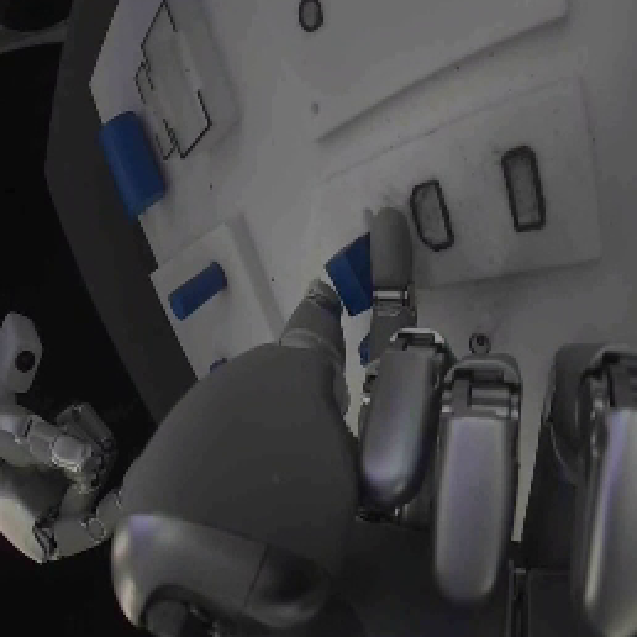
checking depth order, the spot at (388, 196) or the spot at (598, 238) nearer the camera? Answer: spot at (598, 238)
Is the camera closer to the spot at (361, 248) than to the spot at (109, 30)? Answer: Yep.
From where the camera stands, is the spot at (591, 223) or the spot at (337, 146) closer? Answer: spot at (591, 223)
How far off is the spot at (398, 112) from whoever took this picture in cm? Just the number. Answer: 12
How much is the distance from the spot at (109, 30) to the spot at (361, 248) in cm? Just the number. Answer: 26
